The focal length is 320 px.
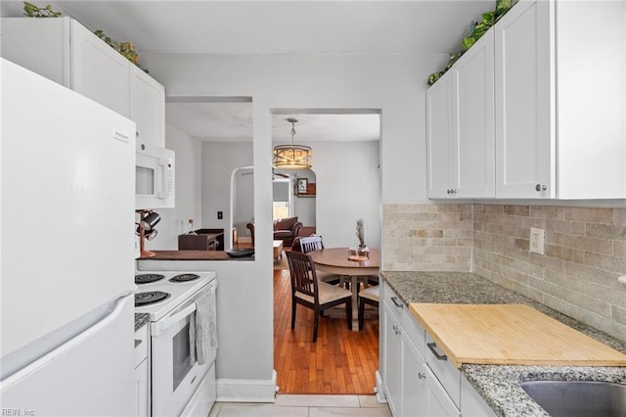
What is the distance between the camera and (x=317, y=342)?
3.12 metres

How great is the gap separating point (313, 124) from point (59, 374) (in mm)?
4285

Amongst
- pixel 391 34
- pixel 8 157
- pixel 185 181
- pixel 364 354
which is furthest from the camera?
pixel 185 181

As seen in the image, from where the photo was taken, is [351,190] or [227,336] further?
[351,190]

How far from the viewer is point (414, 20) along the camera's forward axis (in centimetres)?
180

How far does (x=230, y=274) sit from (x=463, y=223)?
1653 mm

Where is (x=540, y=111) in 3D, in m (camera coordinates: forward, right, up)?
(1.08, 0.78, 0.33)

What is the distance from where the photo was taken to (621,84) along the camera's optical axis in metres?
1.04

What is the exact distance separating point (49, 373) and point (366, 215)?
18.6ft

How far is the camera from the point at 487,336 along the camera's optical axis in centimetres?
113

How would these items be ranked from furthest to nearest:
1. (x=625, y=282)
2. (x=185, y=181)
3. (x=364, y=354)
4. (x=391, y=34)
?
(x=185, y=181) → (x=364, y=354) → (x=391, y=34) → (x=625, y=282)

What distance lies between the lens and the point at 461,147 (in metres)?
1.69

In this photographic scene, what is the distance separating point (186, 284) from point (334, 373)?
4.74 ft

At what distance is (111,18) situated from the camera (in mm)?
1760

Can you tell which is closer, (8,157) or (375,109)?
(8,157)

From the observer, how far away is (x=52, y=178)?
700mm

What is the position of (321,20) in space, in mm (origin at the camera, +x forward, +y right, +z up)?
(1781, 47, 1058)

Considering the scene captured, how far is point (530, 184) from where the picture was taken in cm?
114

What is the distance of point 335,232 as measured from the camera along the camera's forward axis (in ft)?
20.1

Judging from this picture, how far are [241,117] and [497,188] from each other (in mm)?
3594

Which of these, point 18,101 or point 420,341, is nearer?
point 18,101

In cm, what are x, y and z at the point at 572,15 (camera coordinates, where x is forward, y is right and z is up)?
(102, 84, 62)

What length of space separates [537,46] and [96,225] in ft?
4.95
